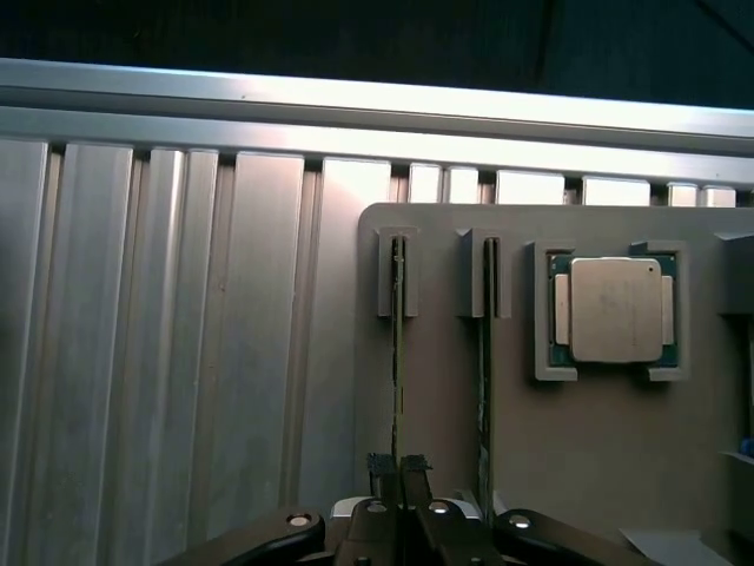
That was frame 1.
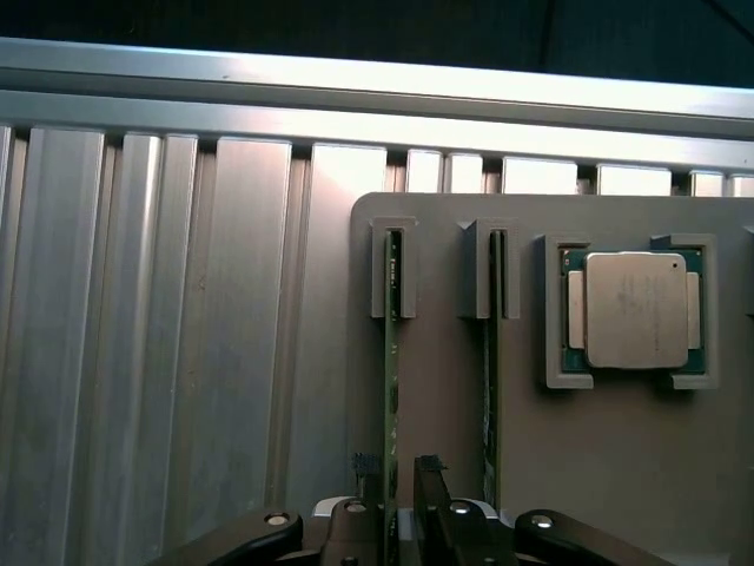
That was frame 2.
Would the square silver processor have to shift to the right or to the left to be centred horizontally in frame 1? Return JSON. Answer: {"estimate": "left"}
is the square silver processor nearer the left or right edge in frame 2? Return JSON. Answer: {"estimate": "right"}
